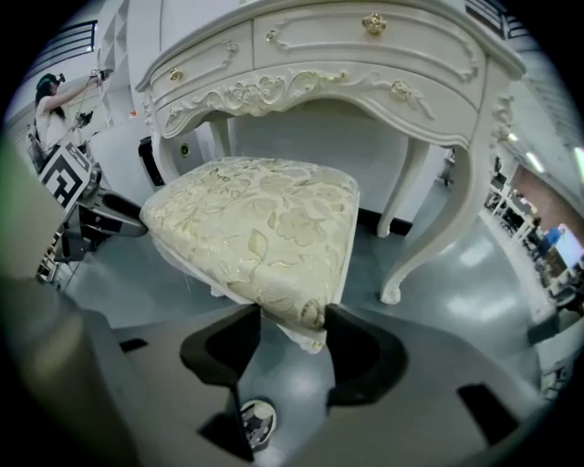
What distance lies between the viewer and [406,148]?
0.427 m

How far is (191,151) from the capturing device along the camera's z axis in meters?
0.599

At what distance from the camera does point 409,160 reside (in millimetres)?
404

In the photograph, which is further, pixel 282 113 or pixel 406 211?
pixel 406 211

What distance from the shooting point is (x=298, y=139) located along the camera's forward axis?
0.574 metres

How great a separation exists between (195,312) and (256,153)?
0.818 metres

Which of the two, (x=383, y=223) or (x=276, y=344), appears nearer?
(x=276, y=344)

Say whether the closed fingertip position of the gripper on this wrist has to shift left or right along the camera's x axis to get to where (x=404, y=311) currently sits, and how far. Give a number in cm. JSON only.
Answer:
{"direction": "right", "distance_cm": 45.2}

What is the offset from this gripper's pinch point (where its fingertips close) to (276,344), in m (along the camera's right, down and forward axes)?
(-0.051, 0.306, 0.274)

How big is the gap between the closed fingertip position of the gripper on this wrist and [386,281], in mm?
462

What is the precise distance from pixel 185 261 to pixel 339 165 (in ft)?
2.258

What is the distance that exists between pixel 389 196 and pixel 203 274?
787 mm

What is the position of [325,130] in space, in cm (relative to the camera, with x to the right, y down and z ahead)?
(13.9, -45.9, 51.3)

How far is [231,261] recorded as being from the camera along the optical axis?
9.7 cm

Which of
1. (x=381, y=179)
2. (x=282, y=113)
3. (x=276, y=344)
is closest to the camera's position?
(x=276, y=344)

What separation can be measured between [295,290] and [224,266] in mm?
56

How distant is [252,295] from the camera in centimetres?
9.1

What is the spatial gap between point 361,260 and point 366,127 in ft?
1.919

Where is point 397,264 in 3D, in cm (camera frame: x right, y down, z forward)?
(32.3, 9.1, 36.6)

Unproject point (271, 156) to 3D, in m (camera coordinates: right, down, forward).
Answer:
(-0.119, -0.423, 0.676)

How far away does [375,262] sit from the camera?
1.931 feet

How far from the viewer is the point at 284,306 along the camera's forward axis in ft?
0.280

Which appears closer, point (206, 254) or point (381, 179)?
point (206, 254)

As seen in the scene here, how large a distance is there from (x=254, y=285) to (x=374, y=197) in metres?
0.744

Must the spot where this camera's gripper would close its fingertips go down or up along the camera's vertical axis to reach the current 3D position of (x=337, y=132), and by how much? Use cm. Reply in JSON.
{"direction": "up", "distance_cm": 49.8}

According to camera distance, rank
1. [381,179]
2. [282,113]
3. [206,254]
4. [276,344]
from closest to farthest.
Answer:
[206,254] < [276,344] < [282,113] < [381,179]

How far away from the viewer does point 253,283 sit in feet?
0.300
